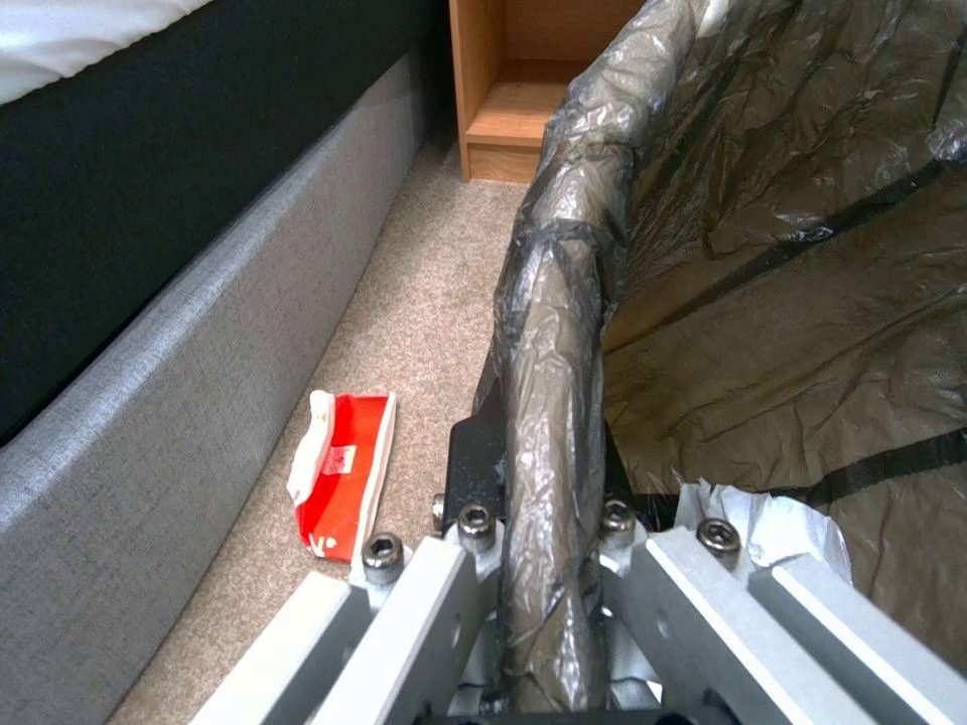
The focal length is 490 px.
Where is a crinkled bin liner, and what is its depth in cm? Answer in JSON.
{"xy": [750, 182], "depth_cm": 19.6}
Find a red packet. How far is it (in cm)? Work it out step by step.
Location: (337, 474)
Edge pixels: (293, 460), (383, 481)
Size in pixels = √((383 − 293)² + (481 − 460)²) = 92 px
Actual size ≈ 9.9 cm
Depth = focal length × actual size ÷ size in pixels = 490 × 9.9 ÷ 92 = 52.7 cm
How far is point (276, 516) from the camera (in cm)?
54.2
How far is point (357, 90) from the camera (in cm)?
64.9
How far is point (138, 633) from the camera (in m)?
0.452
